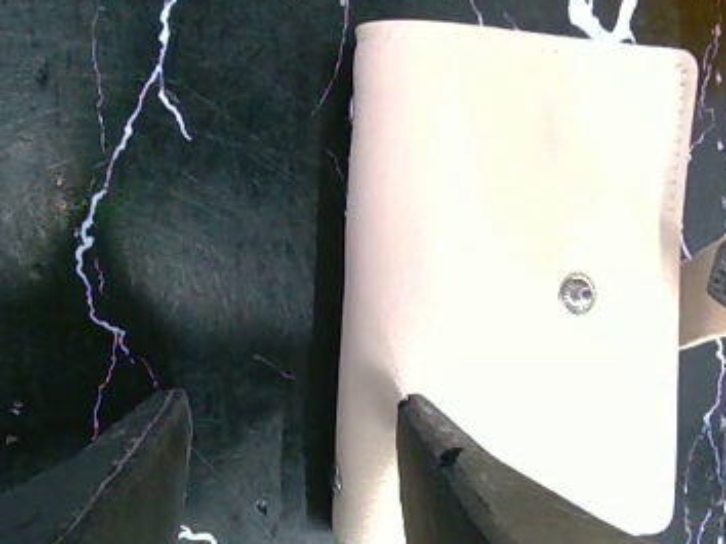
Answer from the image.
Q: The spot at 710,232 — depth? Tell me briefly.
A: The spot at 710,232 lies at roughly 0.220m from the camera.
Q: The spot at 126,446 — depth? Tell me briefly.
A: The spot at 126,446 lies at roughly 0.110m from the camera.
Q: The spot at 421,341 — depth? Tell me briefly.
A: The spot at 421,341 lies at roughly 0.154m from the camera.
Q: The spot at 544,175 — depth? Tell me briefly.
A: The spot at 544,175 lies at roughly 0.162m from the camera.
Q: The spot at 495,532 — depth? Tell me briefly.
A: The spot at 495,532 lies at roughly 0.083m from the camera.
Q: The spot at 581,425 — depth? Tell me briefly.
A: The spot at 581,425 lies at roughly 0.170m from the camera.
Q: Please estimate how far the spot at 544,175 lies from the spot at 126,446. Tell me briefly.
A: As the crow flies, the spot at 544,175 to the spot at 126,446 is 0.097m.
